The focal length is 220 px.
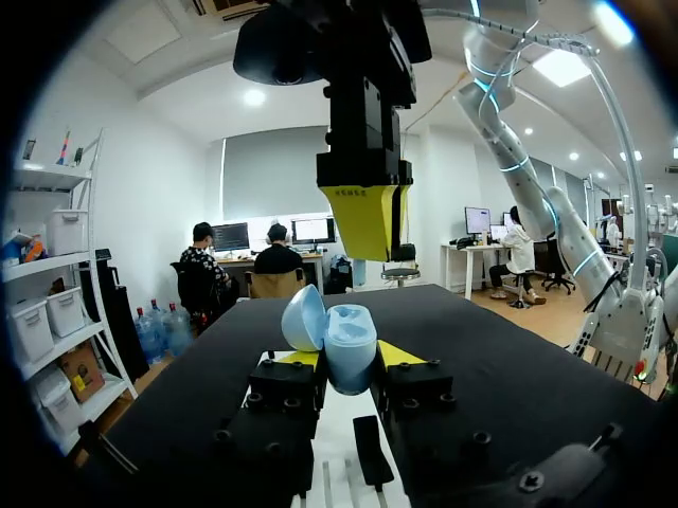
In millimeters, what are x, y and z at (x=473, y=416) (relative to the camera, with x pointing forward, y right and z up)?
(170, 135, -173)

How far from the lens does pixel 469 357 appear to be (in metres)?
0.288

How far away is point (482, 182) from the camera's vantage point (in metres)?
2.840

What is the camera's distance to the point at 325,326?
0.353ft

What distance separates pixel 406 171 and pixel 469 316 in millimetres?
446

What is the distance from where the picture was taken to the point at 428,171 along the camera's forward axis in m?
2.803

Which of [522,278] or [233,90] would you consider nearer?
[233,90]

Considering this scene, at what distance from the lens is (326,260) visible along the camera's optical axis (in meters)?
2.845

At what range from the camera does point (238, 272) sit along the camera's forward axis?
7.475ft

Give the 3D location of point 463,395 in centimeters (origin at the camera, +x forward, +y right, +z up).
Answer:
(21.0, 13.9, -16.8)

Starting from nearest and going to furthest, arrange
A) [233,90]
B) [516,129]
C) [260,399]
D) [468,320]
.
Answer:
[260,399] < [468,320] < [233,90] < [516,129]

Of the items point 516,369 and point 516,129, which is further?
point 516,129

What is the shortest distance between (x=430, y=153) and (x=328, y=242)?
6.097 ft

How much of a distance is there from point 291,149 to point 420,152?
1.828m

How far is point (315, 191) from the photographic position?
2813mm

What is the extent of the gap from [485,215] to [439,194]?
727 millimetres

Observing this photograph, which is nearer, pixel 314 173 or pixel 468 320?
pixel 468 320

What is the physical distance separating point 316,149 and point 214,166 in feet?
4.978

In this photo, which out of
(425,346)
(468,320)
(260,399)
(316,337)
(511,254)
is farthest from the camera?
(511,254)

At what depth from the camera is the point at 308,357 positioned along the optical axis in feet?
0.308

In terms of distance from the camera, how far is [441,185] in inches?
107.14

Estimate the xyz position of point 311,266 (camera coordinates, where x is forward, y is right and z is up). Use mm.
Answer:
(2346, -401, -83)

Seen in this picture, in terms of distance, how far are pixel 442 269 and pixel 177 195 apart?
349.7 centimetres
